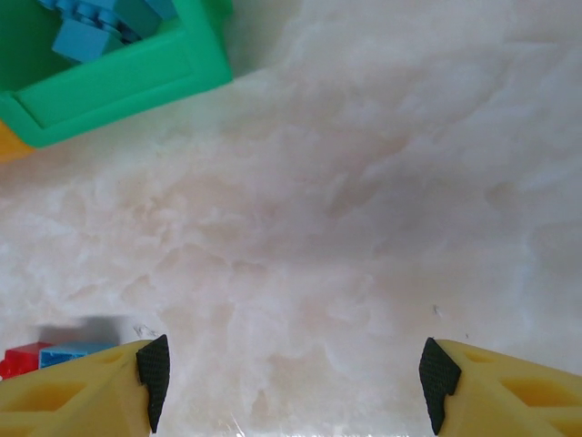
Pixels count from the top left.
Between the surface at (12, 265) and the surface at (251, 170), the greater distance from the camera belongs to the surface at (12, 265).
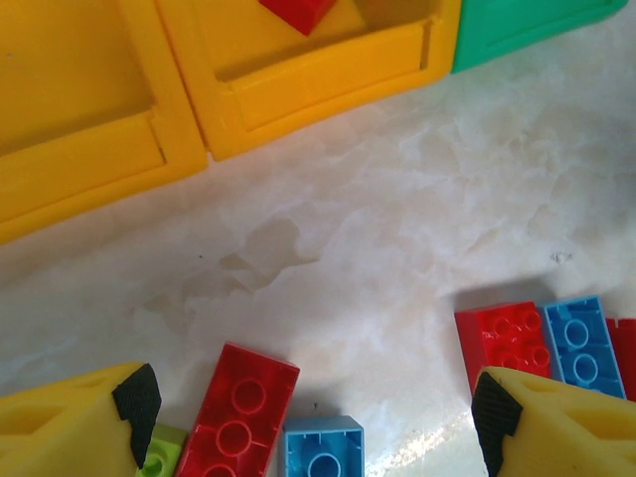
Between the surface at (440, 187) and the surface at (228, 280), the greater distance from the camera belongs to the surface at (440, 187).
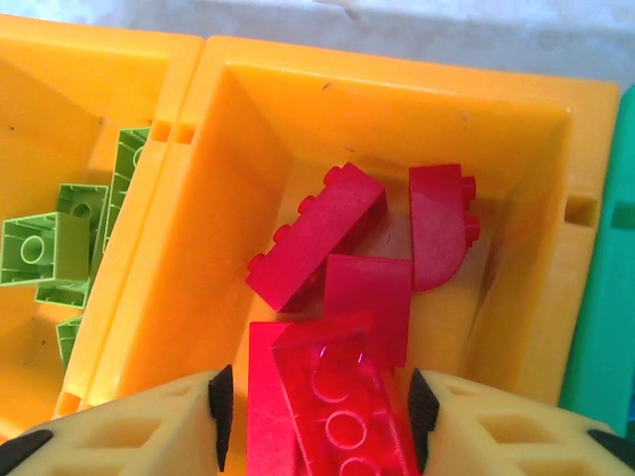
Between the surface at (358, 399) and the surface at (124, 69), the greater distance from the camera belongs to the surface at (124, 69).
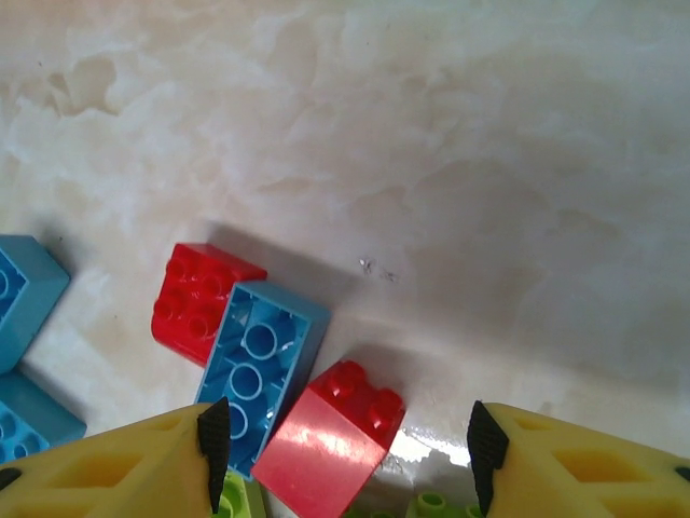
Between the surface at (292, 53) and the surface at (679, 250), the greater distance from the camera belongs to the surface at (292, 53).
